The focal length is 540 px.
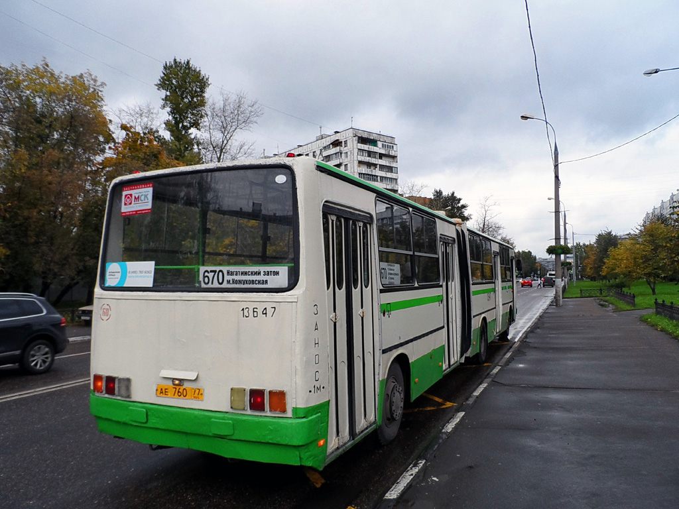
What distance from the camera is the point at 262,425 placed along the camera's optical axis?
160 inches

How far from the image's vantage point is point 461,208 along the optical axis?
78.2 meters

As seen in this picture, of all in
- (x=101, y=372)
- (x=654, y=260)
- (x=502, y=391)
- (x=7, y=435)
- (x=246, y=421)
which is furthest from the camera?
(x=654, y=260)

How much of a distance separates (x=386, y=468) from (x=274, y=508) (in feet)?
4.37

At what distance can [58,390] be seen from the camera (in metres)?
9.03

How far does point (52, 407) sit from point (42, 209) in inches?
822

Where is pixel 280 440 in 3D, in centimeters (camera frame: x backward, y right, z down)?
(-400, -44, 139)

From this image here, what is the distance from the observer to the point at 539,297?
45.7m

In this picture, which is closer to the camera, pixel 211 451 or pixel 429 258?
pixel 211 451

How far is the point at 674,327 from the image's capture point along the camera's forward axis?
16.5 m

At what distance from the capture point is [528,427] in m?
6.70

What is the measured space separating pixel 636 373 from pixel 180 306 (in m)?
9.23

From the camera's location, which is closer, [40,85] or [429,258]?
[429,258]

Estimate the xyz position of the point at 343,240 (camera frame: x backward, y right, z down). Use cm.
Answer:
(-487, 3, -12)

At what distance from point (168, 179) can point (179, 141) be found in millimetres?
37528

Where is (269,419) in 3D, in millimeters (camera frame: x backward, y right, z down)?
(-4062, -530, 1253)

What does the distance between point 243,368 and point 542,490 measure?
2880mm

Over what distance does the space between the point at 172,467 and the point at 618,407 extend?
20.0 feet

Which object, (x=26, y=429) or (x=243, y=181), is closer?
(x=243, y=181)

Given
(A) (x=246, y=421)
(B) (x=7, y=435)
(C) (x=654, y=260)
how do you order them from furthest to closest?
1. (C) (x=654, y=260)
2. (B) (x=7, y=435)
3. (A) (x=246, y=421)

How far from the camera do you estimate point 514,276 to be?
16.9 metres

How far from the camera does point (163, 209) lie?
16.3ft

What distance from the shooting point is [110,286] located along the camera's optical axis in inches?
199
